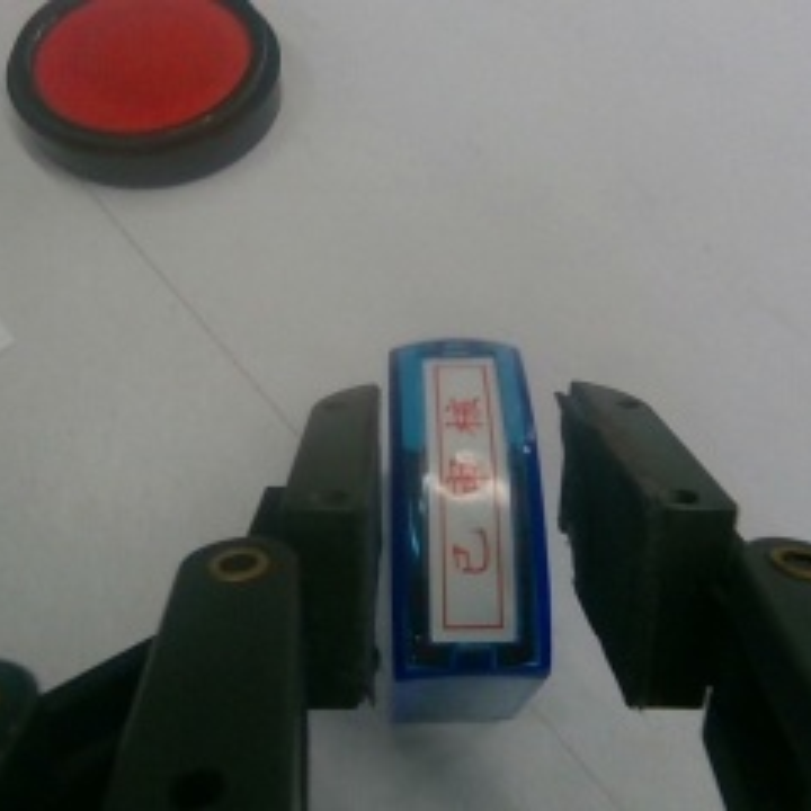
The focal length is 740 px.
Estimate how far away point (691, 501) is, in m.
0.076
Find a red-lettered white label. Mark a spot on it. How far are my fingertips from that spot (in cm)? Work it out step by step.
Where the fingertips would meet: at (465, 461), depth: about 11.2 cm
Red-lettered white label: at (464, 478), depth: about 8.4 cm
Ahead = object depth - fingertip depth = 8.4 - 11.2 = -2.8 cm
Right of the fingertips: about -0.2 cm
Down from the fingertips: about 0.0 cm
Straight-line distance = sqrt(ahead^2 + right^2 + down^2) = sqrt((-2.8)^2 + (-0.2)^2 + 0.0^2) = 2.8 cm
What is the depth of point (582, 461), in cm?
9.3
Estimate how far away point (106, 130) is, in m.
0.176
